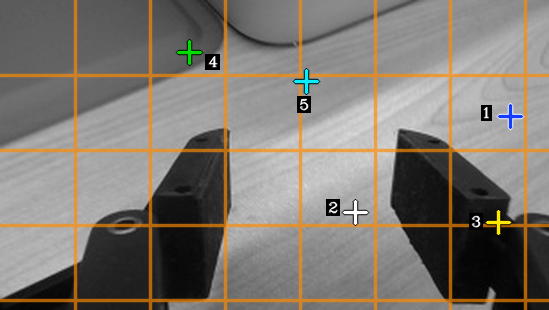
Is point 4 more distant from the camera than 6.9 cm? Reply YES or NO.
YES
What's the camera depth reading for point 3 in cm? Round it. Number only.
7
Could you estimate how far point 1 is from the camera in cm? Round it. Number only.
16
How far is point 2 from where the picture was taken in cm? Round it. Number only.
13
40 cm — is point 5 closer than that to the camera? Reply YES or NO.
YES
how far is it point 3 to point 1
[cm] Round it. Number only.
11
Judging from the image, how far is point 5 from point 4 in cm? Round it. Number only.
5
